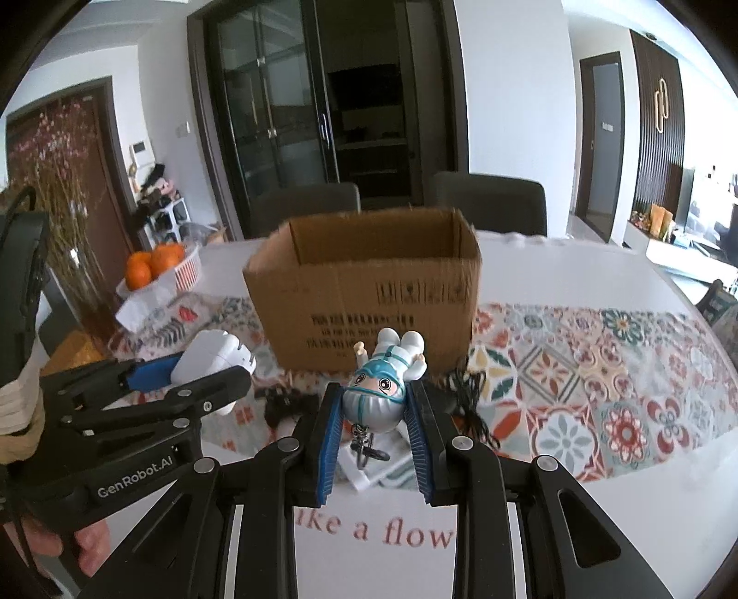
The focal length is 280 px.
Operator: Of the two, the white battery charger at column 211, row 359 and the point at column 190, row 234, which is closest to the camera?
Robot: the white battery charger at column 211, row 359
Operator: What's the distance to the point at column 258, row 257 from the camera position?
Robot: 29.1 centimeters
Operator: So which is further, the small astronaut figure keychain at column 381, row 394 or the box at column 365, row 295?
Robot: the box
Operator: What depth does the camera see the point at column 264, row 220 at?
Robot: 79.4 centimeters
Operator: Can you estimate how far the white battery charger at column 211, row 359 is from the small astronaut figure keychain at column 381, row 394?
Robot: 9.6 centimeters
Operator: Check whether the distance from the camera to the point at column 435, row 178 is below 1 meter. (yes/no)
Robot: yes
